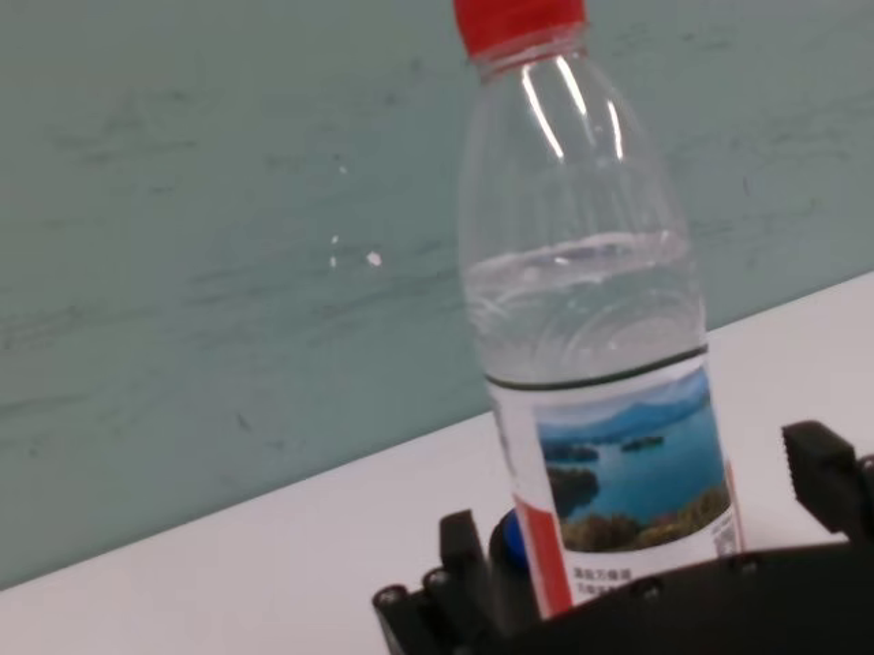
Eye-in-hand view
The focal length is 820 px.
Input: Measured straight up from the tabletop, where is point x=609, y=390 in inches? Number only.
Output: 5.1
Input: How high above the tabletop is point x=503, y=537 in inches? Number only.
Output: 1.5
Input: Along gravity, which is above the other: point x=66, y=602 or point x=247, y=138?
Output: point x=247, y=138
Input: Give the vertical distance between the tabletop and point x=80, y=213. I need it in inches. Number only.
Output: 7.4
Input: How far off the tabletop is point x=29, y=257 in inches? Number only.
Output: 6.8
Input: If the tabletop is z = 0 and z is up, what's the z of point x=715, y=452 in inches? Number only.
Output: 4.1
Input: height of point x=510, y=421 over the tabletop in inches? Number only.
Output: 4.8
